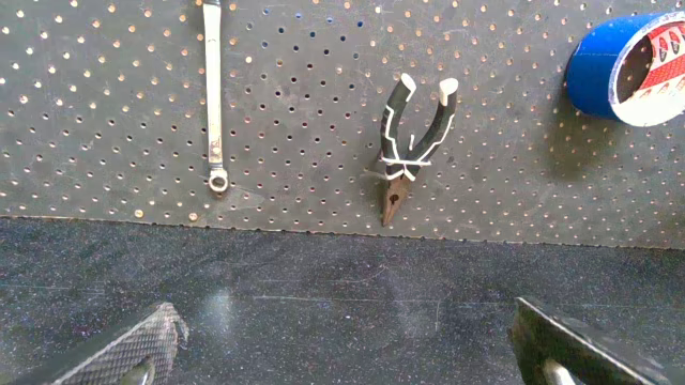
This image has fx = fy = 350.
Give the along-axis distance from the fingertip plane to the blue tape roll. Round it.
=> 25 cm
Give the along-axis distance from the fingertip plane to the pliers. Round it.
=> 23 cm
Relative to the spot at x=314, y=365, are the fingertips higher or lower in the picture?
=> Higher
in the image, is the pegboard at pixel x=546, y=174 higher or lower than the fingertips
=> Higher
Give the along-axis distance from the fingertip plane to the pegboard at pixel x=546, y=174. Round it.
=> 28 cm
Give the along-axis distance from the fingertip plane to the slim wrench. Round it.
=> 22 cm
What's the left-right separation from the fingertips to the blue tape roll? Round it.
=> Right by 21 cm
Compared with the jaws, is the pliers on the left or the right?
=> Right
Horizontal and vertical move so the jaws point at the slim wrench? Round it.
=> Left by 12 cm and up by 2 cm
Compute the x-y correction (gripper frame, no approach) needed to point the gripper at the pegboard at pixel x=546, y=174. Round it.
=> Right by 21 cm and down by 7 cm
